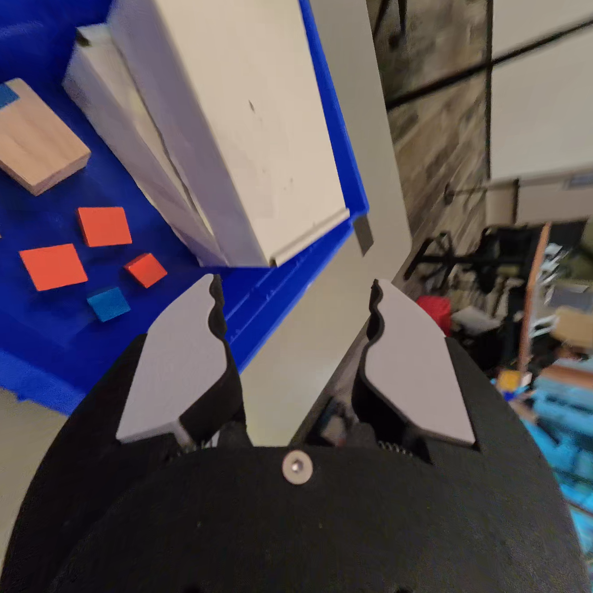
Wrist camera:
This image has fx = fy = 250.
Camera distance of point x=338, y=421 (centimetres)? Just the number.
178.5
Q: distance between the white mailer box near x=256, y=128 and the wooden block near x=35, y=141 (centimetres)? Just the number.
12.1
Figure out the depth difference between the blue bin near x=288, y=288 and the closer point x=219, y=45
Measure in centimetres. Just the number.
8.8
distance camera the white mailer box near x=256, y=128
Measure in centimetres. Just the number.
15.3
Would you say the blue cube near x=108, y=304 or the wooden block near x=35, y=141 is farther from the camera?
blue cube
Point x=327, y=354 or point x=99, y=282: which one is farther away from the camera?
point x=327, y=354
